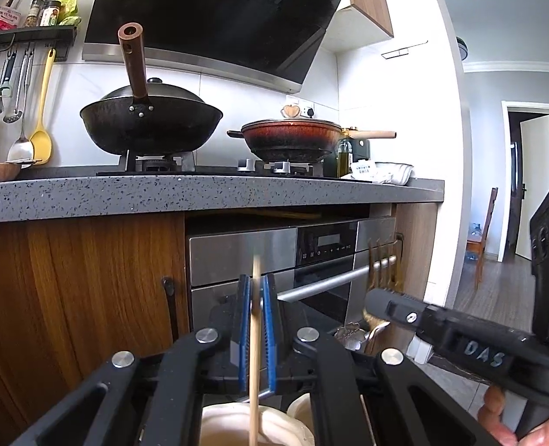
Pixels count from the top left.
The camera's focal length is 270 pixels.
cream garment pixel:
cream garment not visible
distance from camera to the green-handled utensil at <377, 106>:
green-handled utensil not found
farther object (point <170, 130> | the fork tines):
the fork tines
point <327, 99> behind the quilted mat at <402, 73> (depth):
quilted mat not found
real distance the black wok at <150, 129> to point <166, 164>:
12.3 centimeters
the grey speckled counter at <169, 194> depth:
30.0 centimeters
